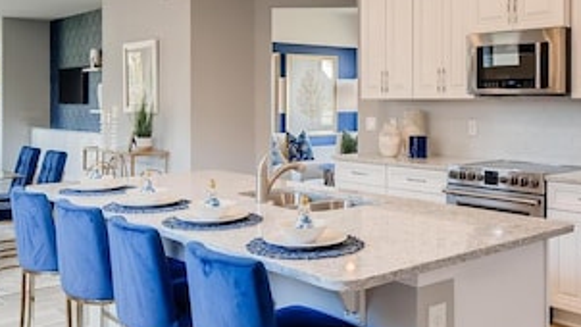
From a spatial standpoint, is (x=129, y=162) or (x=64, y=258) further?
(x=129, y=162)

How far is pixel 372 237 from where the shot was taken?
229 centimetres

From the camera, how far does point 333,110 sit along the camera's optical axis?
1190cm

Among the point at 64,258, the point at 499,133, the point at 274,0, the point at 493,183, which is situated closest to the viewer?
the point at 64,258

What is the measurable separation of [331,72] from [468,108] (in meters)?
6.81

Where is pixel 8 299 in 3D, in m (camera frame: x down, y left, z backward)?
(0.94, 1.93, -5.17)

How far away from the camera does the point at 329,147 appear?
11.7 metres

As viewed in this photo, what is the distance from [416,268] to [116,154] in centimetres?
605

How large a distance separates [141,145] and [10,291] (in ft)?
7.46

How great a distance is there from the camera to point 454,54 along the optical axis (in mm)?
4838

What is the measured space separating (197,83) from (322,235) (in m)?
4.89

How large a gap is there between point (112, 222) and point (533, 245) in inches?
56.4

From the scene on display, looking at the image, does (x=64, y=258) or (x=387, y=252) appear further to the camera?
(x=64, y=258)

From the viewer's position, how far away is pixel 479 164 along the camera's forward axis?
445 cm

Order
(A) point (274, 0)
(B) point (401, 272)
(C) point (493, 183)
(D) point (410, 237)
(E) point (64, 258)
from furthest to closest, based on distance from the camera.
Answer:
(A) point (274, 0)
(C) point (493, 183)
(E) point (64, 258)
(D) point (410, 237)
(B) point (401, 272)

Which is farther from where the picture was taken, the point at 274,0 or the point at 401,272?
the point at 274,0

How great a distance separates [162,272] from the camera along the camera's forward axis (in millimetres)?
2301

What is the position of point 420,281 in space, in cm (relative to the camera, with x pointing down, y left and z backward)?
(34, -37, -200)

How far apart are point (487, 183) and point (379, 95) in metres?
1.51

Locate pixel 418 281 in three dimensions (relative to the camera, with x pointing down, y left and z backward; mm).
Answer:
(337, -366, -1995)

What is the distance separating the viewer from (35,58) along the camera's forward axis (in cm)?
1205

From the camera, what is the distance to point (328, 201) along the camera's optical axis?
3277mm

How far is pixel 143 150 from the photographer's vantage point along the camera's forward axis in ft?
23.4
